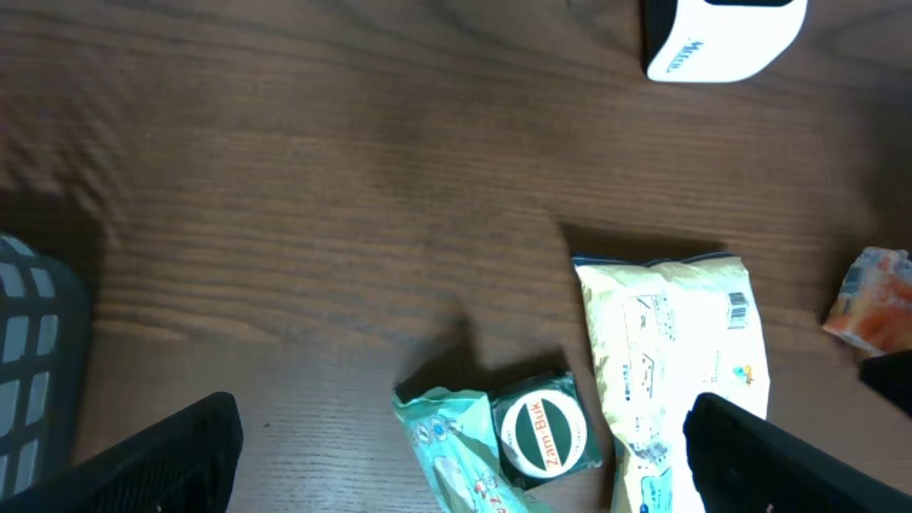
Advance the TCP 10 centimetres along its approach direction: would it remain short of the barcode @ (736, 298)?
yes
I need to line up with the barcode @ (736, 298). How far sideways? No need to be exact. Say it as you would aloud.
eighteen centimetres to the right
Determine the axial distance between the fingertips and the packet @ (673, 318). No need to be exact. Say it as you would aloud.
sixteen centimetres
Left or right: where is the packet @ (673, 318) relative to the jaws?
right
